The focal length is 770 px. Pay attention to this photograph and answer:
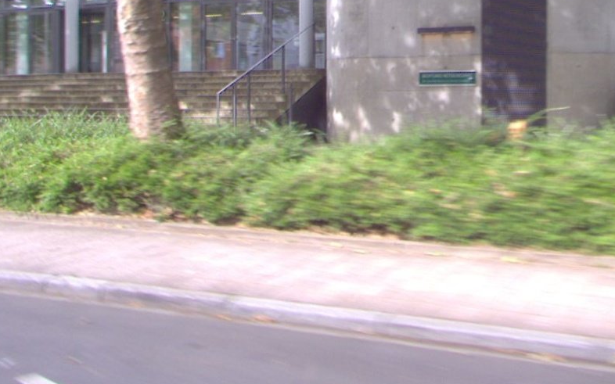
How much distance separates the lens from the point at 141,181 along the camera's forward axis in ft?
30.6

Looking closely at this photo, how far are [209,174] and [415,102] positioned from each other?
296 inches

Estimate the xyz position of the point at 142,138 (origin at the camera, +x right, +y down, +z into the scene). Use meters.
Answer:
(-2.02, -0.66, 10.00)

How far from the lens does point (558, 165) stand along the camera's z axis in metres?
7.69

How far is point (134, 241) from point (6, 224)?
7.10 feet

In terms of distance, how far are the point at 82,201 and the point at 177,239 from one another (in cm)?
204

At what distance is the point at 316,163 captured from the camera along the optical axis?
8852 mm

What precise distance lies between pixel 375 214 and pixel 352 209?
269 millimetres

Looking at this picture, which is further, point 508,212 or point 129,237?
point 129,237

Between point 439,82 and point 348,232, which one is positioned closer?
point 348,232

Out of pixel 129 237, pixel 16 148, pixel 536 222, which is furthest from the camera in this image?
pixel 16 148

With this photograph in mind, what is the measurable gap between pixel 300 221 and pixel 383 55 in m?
8.66

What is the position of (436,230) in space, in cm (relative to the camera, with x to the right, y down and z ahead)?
(127, 37, 752)

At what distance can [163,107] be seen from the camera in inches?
395

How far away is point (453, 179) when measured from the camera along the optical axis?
8315mm

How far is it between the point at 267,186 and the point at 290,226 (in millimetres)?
716

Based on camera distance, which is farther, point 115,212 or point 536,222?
point 115,212

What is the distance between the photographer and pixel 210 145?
403 inches

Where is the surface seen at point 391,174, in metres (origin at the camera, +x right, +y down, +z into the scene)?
(0.92, -0.18, 8.37)

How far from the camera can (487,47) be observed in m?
15.1

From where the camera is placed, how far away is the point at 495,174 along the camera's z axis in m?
7.88

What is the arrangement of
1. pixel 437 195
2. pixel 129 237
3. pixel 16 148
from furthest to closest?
pixel 16 148
pixel 129 237
pixel 437 195

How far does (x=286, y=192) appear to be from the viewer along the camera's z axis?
8.63m
